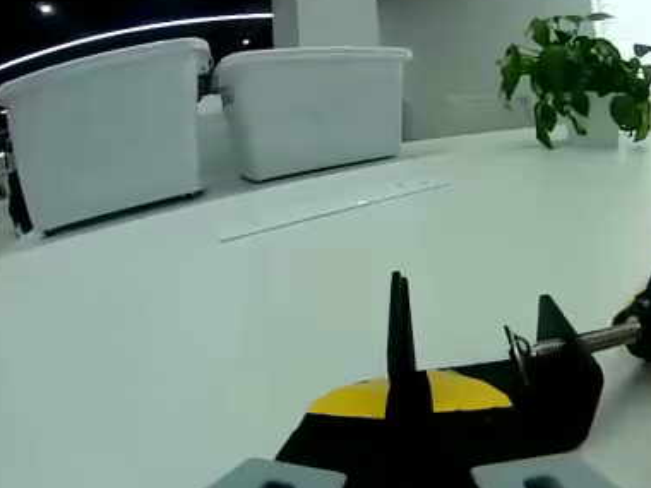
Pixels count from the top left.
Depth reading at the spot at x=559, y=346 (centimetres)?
roughly 8.9 centimetres
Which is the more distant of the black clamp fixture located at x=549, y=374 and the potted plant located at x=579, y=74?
the potted plant
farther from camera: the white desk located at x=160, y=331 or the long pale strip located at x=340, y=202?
the long pale strip
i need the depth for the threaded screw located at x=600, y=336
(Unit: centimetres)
roughly 8.9 centimetres
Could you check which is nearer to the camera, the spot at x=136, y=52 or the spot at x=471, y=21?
the spot at x=136, y=52
